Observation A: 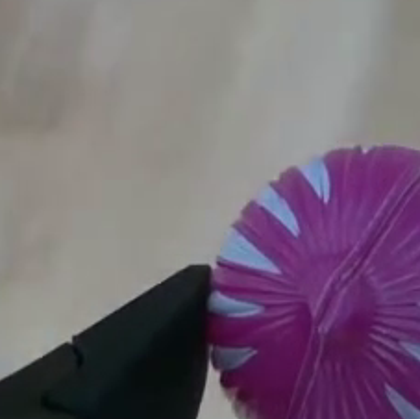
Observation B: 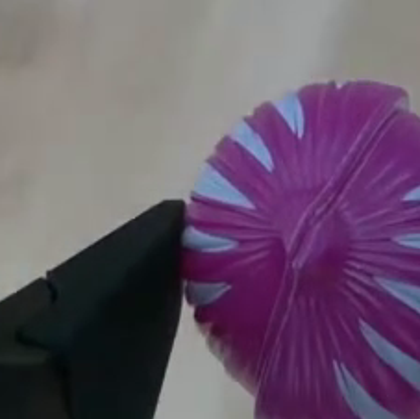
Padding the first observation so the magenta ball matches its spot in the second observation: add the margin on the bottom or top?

bottom

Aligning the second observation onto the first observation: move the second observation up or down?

down

